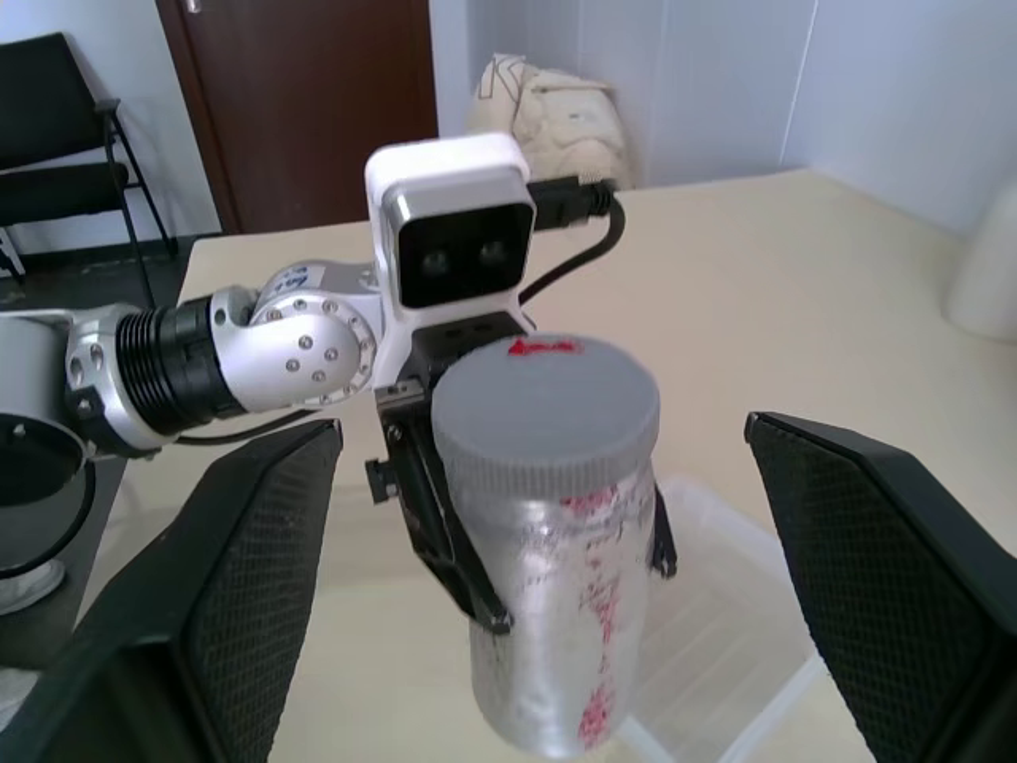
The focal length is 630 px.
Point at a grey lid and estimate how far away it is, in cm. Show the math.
Location: (537, 414)
Endpoints: (433, 416), (658, 416)
Size in the image = 658 − 433 = 225 px
Actual size ≈ 4.8 cm
Depth = focal length × actual size / size in the image = 630 × 4.8 / 225 = 13.4 cm
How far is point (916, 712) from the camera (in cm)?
6.3
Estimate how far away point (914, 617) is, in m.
0.064
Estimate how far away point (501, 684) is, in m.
0.163
